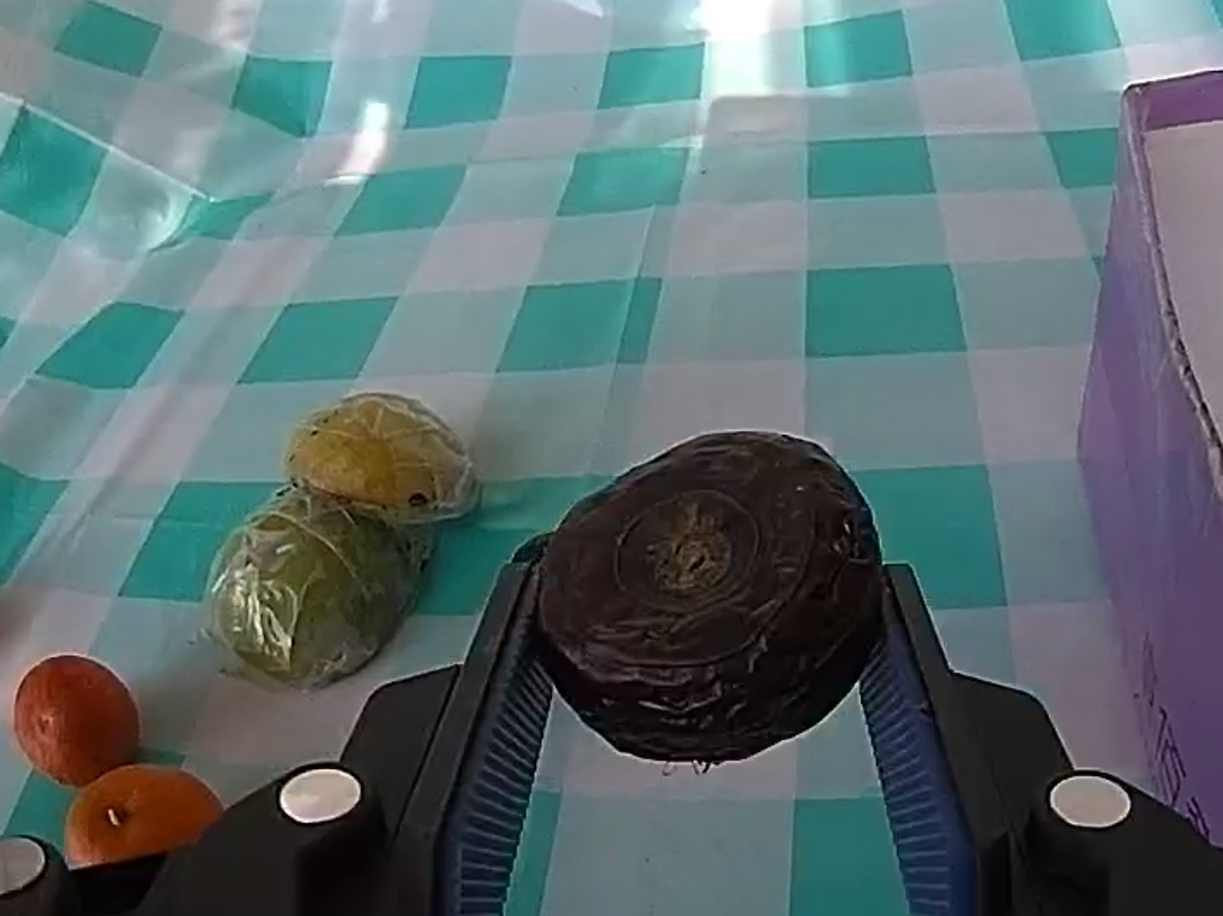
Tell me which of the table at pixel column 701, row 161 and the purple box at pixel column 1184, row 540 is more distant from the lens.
table
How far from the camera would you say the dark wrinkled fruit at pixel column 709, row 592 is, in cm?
10.6
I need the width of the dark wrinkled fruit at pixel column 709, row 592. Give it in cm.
3.7
